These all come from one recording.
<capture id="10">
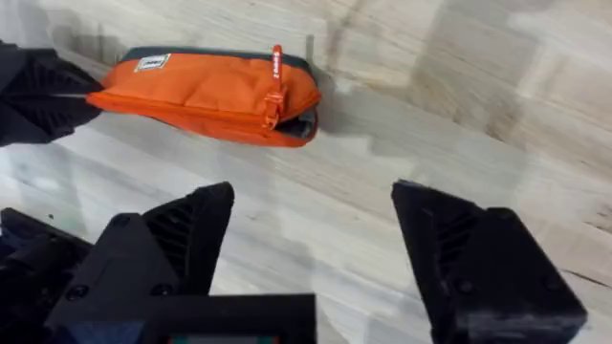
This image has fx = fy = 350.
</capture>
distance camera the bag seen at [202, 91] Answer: 31.4 centimeters
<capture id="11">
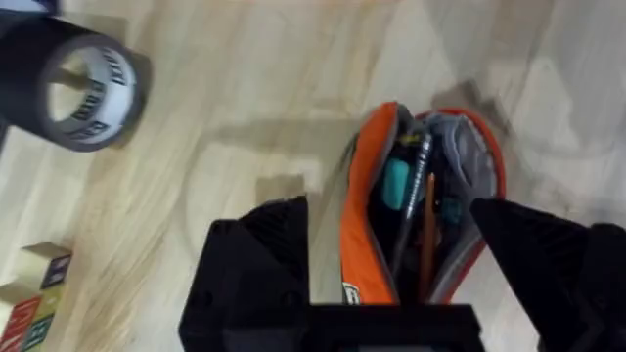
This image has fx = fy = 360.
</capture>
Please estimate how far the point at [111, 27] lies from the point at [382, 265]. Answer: 33.2 centimeters
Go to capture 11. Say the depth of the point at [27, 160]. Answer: 34.6 centimeters
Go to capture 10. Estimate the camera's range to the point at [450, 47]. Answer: 32.8 centimeters
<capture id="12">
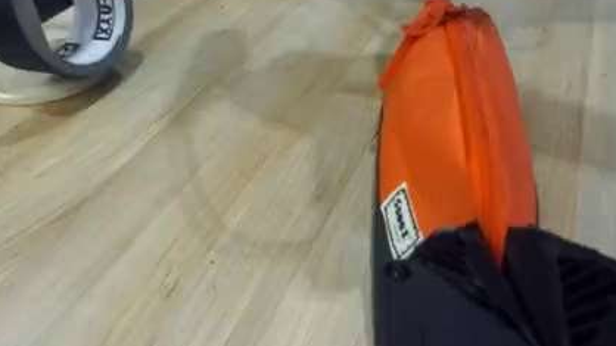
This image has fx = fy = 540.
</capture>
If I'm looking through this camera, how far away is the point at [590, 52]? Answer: 44.7 centimeters
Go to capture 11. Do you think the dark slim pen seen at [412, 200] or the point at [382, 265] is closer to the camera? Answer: The point at [382, 265]
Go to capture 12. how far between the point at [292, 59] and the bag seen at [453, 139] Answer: 24.8 centimeters
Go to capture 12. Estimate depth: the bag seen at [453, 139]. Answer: 22.1 centimeters
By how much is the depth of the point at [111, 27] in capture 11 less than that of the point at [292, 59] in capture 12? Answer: 10.3 centimeters
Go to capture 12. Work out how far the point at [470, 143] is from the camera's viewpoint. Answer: 21.1 centimeters
